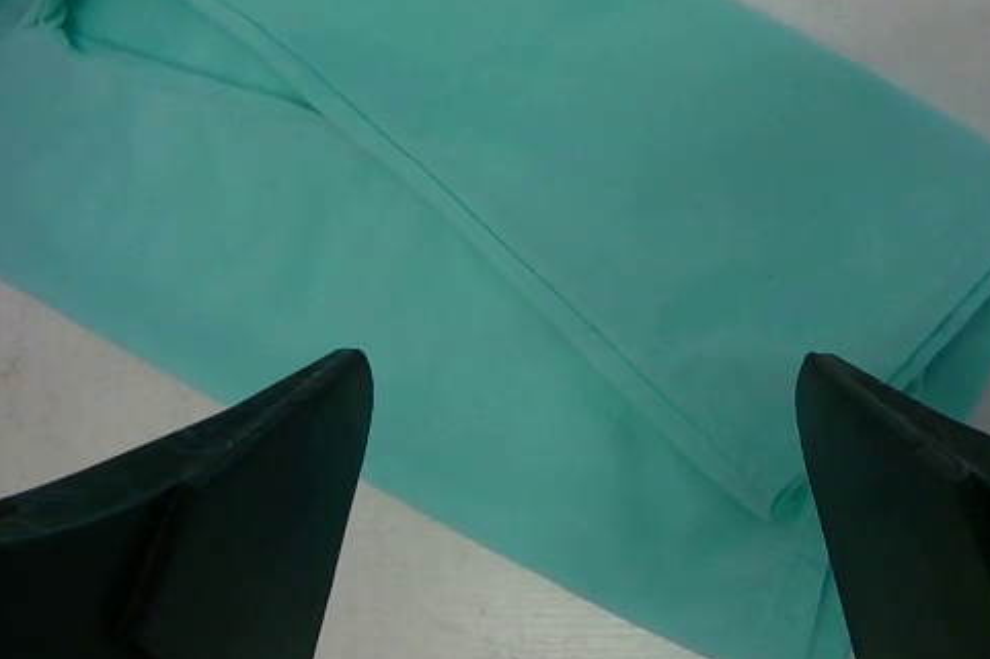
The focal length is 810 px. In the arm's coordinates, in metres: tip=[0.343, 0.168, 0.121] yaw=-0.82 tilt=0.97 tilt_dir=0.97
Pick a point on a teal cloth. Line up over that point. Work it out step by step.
Teal cloth: pixel (292, 89)
Spot straight below the gripper: (682, 338)
Gap right in the image ≈ -0.153 m
Gap up in the image ≈ 0.094 m
Image right, in the arm's axes = (cos(yaw), sin(yaw)) = (cos(-0.82), sin(-0.82)) = (0.682, -0.731)
Image up, in the arm's axes = (-sin(yaw), cos(yaw)) = (0.731, 0.682)
Move = gap right · image right + gap up · image up = -0.153 · (0.682, -0.731) + 0.094 · (0.731, 0.682) = (-0.036, 0.176) m
Goal = tip + move = (0.343, 0.168) + (-0.036, 0.176) = (0.307, 0.344) m
Length of the move = √((-0.036)² + 0.176²) = 0.180 m
Lined up to begin with (within 0.02 m)? 0.180 ≥ 0.02, so no
